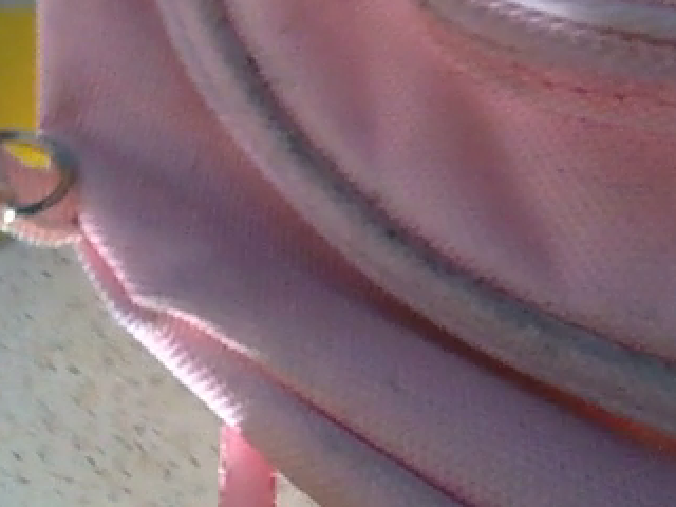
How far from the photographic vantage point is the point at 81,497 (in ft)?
0.758

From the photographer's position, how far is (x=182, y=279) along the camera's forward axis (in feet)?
0.261

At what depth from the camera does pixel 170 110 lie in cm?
8.8

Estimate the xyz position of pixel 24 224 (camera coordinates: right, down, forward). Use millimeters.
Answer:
(-33, -3, 83)

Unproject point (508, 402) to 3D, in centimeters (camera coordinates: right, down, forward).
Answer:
(1.4, 1.3, 7.3)

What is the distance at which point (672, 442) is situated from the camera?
0.072 meters

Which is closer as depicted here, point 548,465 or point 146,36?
point 548,465

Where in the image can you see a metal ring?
[34, 182]

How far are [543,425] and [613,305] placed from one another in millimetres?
12

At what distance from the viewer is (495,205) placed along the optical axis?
0.253 ft

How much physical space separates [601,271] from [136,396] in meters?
0.172

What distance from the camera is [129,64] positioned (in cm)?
9.0

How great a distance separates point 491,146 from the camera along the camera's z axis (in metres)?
0.079

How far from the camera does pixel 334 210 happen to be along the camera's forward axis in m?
0.080
